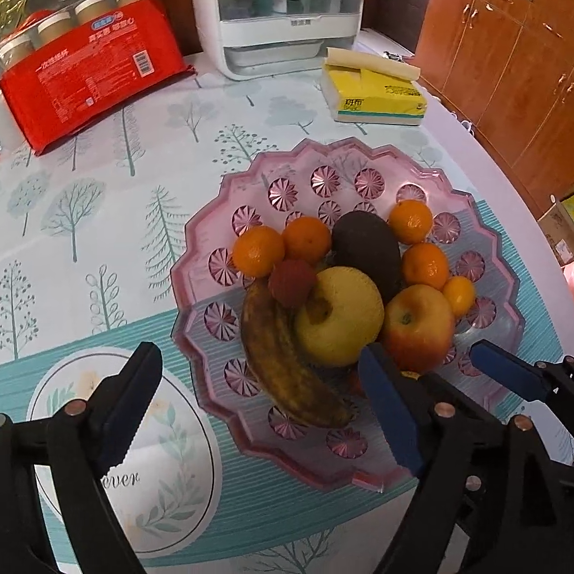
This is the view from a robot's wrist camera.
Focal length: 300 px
object width the bumpy red fruit - 2.8 cm.
deeper of the dark avocado and the browned banana - The dark avocado.
the yellow pear distance to camera - 18.7 cm.
depth reading for the white appliance - 32.3 cm.
the apple depth value - 18.4 cm.
the yellow tissue pack z distance from camera - 32.3 cm.
